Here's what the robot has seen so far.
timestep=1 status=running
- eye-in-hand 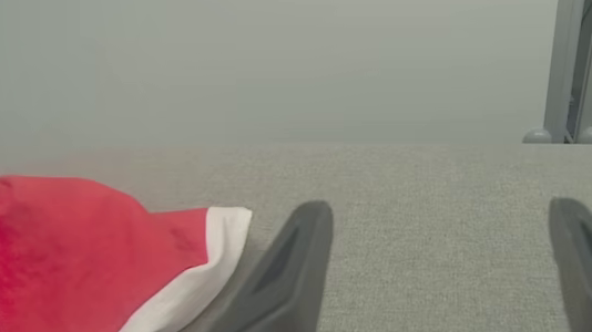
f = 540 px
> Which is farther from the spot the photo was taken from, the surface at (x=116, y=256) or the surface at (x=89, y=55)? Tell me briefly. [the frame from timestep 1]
the surface at (x=89, y=55)
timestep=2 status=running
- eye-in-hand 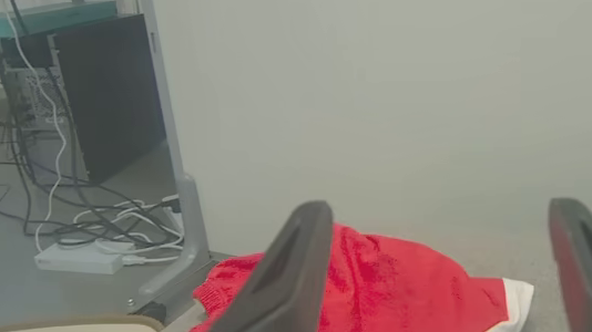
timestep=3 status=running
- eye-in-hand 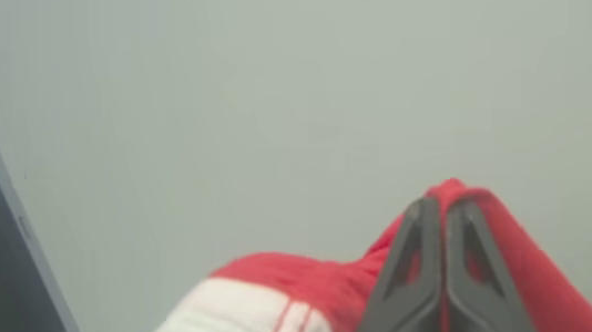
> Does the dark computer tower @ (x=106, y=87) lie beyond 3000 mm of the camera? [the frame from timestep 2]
nope
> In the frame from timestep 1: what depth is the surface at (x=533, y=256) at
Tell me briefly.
It's roughly 276 mm from the lens.
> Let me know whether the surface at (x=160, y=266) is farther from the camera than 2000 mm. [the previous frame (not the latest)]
nope
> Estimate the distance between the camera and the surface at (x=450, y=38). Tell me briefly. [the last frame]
About 558 mm.
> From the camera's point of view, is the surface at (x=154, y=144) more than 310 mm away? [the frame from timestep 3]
yep
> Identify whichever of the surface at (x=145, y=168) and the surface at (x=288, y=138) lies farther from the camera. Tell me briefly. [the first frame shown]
Farther: the surface at (x=288, y=138)
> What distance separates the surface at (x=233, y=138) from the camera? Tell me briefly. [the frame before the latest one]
It's roughly 1014 mm from the lens.
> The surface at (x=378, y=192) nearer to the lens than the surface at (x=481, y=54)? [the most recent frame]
nope
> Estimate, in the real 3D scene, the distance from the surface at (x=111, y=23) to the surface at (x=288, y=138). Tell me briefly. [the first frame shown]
Just about 257 mm.
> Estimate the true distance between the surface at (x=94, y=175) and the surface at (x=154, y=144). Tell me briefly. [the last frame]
roughly 108 mm
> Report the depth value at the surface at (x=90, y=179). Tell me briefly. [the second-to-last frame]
Close to 1741 mm.
